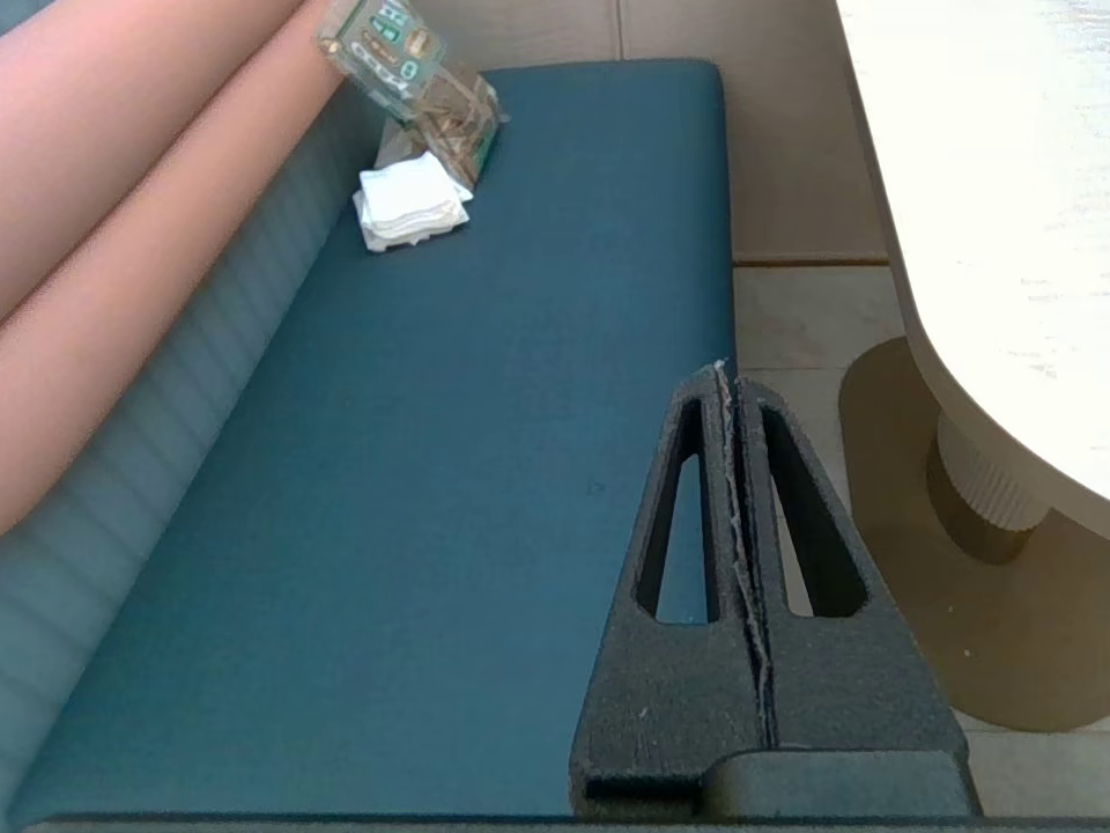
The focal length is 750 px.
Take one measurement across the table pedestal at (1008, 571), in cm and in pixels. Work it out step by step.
True span ≈ 71.9 cm
Opposite edges: (883, 344), (1091, 722)
Span in the image = √((1091 - 883)² + (722 - 344)²) = 431 px
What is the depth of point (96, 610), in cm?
67.6
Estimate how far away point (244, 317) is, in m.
0.88
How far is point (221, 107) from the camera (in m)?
0.76
